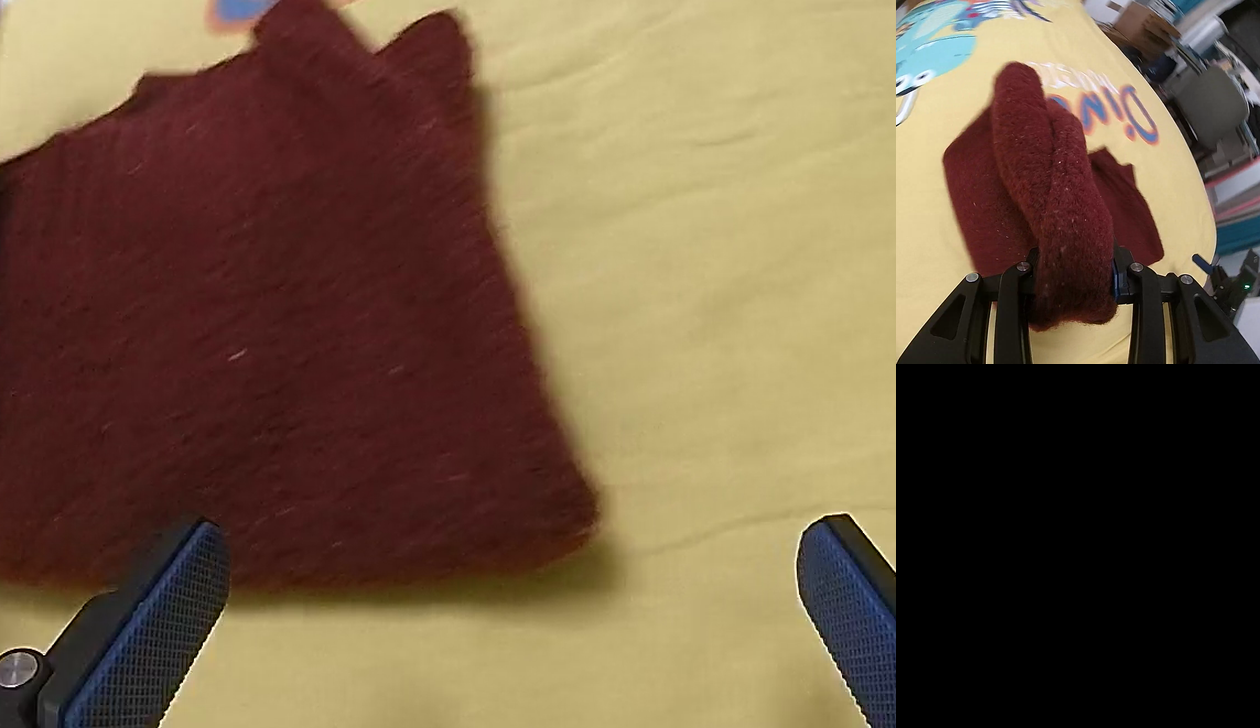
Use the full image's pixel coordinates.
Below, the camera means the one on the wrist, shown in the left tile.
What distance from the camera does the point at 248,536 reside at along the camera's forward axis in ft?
0.642

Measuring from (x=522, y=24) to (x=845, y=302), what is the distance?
18.3cm

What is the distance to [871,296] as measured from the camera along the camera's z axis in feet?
0.628

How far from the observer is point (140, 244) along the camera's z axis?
0.837ft

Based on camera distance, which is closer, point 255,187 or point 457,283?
point 457,283

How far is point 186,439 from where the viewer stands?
214 millimetres

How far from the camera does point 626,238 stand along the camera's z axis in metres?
0.220

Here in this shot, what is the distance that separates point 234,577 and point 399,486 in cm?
5.9

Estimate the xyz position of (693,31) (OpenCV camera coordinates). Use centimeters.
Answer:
(10.4, -14.3, 25.4)

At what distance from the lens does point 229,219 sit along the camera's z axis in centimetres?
24.8

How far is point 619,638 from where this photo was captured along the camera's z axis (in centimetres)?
16.9

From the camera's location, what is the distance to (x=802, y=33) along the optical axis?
245 millimetres

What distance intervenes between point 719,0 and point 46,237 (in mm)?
329

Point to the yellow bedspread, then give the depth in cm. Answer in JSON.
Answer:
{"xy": [809, 285], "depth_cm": 19.8}

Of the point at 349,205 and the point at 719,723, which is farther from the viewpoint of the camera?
the point at 349,205

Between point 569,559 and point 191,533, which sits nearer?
point 191,533

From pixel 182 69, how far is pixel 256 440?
222mm

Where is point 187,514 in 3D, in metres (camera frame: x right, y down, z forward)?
(-0.083, 0.048, 0.203)
